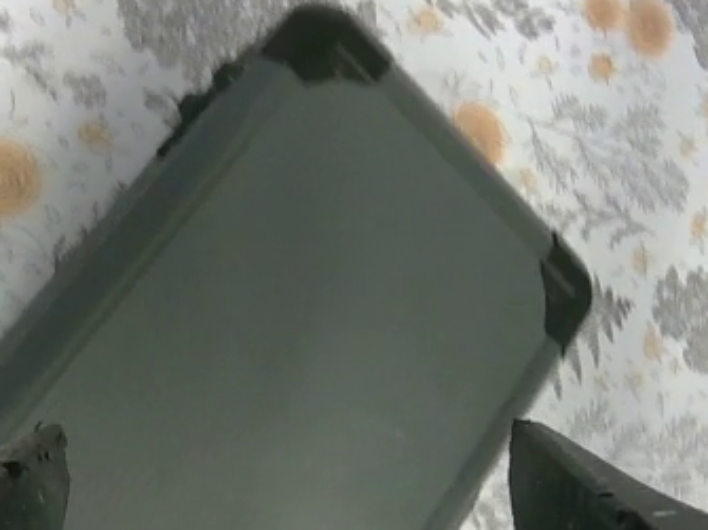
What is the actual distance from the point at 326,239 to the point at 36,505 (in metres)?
0.243

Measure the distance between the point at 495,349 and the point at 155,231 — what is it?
17.2 cm

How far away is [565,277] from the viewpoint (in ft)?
1.381

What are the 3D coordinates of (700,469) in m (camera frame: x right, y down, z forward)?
(0.247, 0.147, 0.598)

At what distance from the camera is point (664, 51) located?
23.78 inches

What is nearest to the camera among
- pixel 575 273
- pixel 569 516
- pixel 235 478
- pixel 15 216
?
pixel 569 516

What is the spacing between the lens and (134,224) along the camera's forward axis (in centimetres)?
32.6

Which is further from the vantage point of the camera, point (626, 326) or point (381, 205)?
point (626, 326)

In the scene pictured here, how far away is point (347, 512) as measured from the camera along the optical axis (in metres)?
0.356

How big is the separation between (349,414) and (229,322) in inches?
2.71

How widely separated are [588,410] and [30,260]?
1.195ft

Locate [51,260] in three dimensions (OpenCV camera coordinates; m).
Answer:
(-0.149, -0.002, 0.401)

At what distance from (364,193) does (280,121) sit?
0.160ft

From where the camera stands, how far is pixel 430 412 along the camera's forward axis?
1.244 ft

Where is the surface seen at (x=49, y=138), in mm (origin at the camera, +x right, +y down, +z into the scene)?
(-150, -62, 405)

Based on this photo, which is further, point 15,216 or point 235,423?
point 15,216

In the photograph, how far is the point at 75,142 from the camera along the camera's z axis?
411 mm

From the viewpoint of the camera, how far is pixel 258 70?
35.7 centimetres

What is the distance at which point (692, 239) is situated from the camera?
0.607 m

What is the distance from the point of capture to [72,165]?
40.9 cm

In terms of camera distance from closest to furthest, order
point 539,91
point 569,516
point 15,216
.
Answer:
point 569,516, point 15,216, point 539,91

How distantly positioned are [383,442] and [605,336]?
251mm

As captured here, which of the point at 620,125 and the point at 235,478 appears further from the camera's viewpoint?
the point at 620,125
